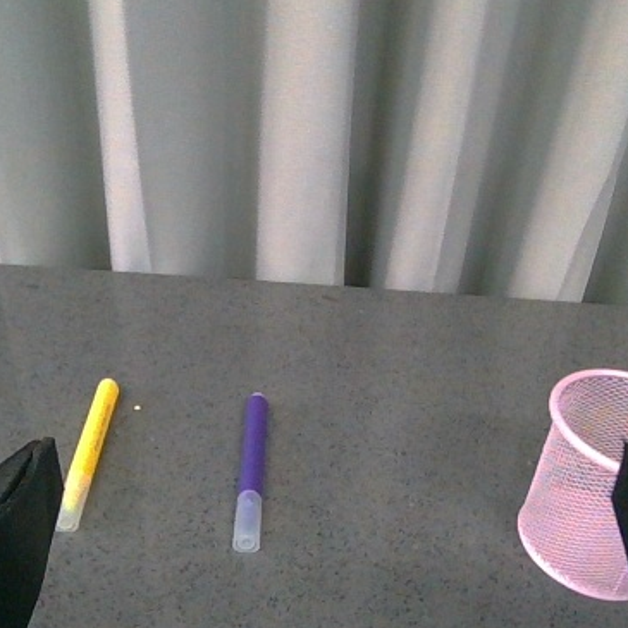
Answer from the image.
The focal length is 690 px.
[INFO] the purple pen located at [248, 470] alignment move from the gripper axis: 2.1 cm left, then 23.4 cm down
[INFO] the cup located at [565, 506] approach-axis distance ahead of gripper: 19.1 cm
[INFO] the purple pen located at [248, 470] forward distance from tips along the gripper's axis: 25.9 cm
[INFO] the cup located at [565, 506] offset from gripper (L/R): 15.1 cm right
